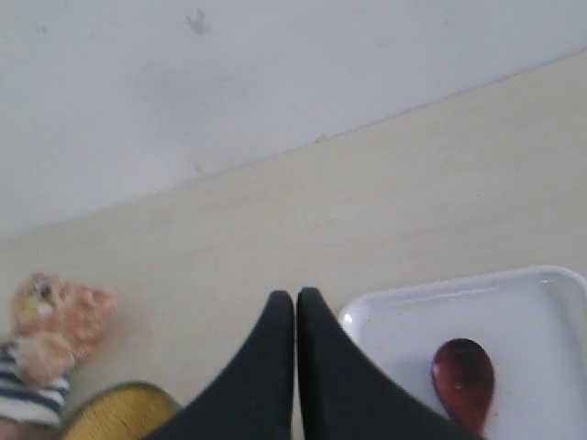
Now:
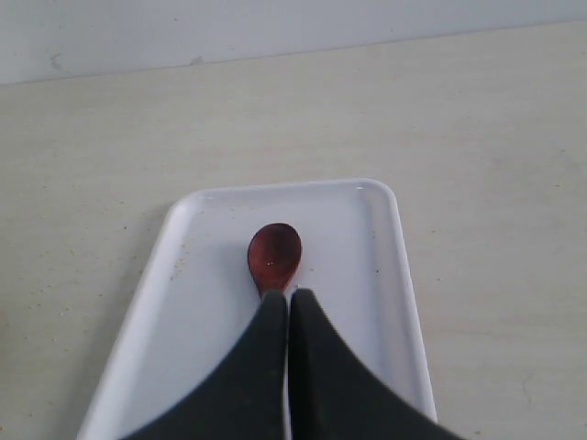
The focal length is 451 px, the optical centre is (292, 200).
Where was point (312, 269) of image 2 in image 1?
[509, 392]
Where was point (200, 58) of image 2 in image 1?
[325, 135]
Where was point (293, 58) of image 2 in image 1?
[418, 116]
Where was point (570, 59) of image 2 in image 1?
out of view
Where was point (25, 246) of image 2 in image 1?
[212, 366]
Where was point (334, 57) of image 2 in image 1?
[464, 108]
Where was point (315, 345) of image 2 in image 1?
on the gripper
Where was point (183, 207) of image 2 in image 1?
[350, 317]
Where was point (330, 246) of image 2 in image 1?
[524, 360]
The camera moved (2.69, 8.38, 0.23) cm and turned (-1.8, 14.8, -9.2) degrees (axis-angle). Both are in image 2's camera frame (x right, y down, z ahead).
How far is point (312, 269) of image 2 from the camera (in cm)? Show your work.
In image 1: (509, 392)
Lens distortion: small
Corrected for the turn = (509, 392) rotated by (1.8, -14.8, 9.2) degrees = (349, 382)
Parallax in y = 382 - 269 = 113 px
Pixels from centre = 382 - 200 = 182 px
Depth = (focal length × move down - pixels from centre × move ahead) / parallax = (451 × 8.38 - 182 × 0.23) / 113 = (3779.38 - 41.86) / 113 = 3737.52 / 113 = 33.1 cm
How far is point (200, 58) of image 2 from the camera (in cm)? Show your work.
In image 1: (325, 135)
Lens distortion: small
Corrected for the turn = (325, 135) rotated by (1.8, -14.8, 9.2) degrees = (219, 116)
Parallax in y = 116 - 58 = 58 px
Pixels from centre = 116 - 200 = -84 px
Depth = (focal length × move down - pixels from centre × move ahead) / parallax = (451 × 8.38 - (-84) × 0.23) / 58 = (3779.38 - (-19.32)) / 58 = 3798.7 / 58 = 65.5 cm
